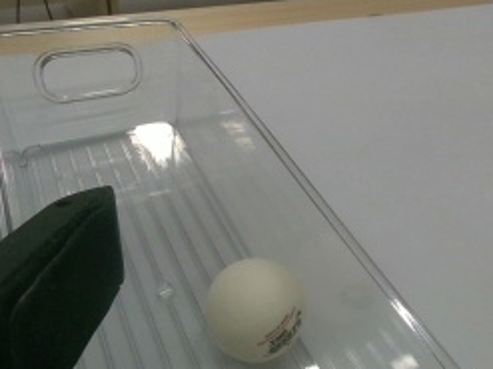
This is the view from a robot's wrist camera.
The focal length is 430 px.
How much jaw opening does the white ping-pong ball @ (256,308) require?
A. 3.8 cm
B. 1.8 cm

A

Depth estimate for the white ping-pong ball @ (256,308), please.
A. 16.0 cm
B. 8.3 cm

A

